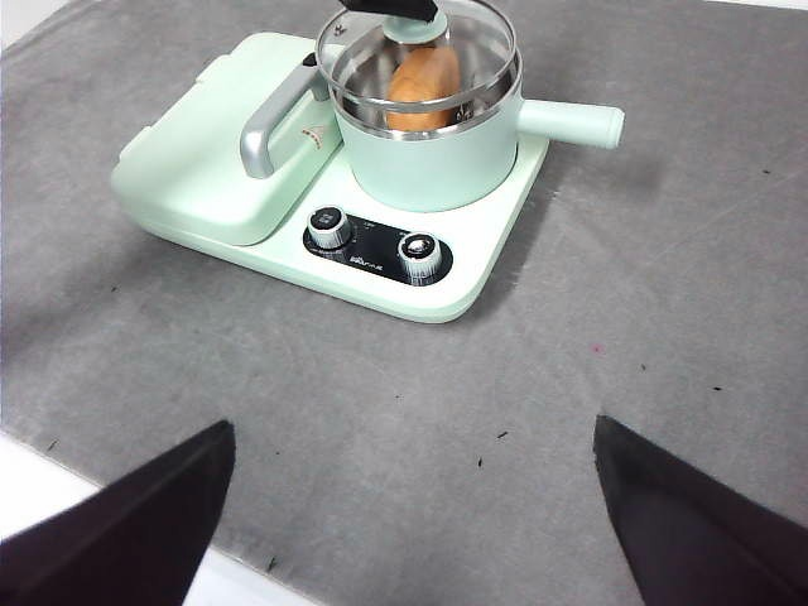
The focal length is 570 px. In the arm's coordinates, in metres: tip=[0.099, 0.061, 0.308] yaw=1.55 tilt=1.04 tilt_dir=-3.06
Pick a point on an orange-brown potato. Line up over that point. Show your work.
Orange-brown potato: pixel (427, 76)
Where the gripper would land: below the picture
Gap right in the picture ≈ -0.014 m
Gap up in the picture ≈ 0.367 m
Picture right, in the arm's axes = (cos(yaw), sin(yaw)) = (cos(1.55), sin(1.55)) = (0.021, 1.000)
Picture up, in the arm's axes = (-sin(yaw), cos(yaw)) = (-1.000, 0.021)
Move = gap right × picture right + gap up × picture up = -0.014 × (0.021, 1.000) + 0.367 × (-1.000, 0.021) = (-0.367, -0.006) m
New position = tip + move = (0.099, 0.061) + (-0.367, -0.006) = (-0.268, 0.055) m
Length of the move = √((-0.367)² + (-0.006)²) = 0.367 m
Lined up before moving (within 0.02 m)? 0.367 ≥ 0.02, so no
